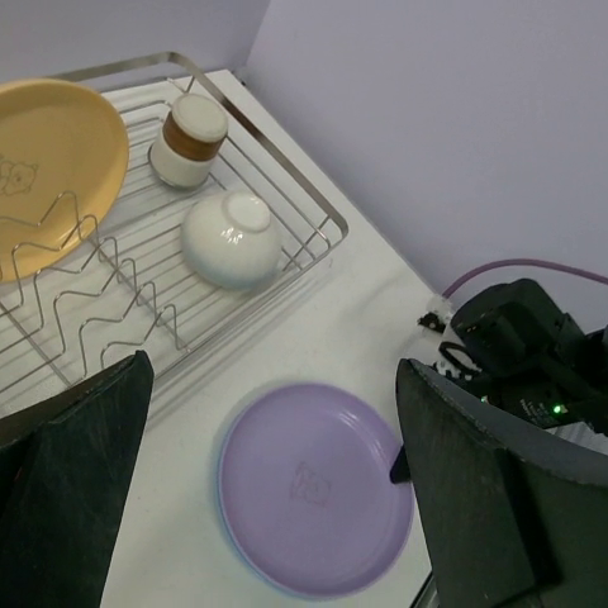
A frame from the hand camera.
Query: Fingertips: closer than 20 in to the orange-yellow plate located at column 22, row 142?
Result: Yes.
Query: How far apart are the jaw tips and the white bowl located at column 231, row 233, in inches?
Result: 15.5 in.
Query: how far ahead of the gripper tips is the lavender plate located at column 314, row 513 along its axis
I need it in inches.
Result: 3.0 in.
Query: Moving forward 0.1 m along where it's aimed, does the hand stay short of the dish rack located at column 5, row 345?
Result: Yes.
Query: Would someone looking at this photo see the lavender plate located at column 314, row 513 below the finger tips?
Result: Yes.
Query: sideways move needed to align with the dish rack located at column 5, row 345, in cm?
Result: 25.5 cm to the left.
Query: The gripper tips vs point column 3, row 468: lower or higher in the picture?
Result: Higher.
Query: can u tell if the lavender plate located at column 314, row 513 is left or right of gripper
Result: Right.
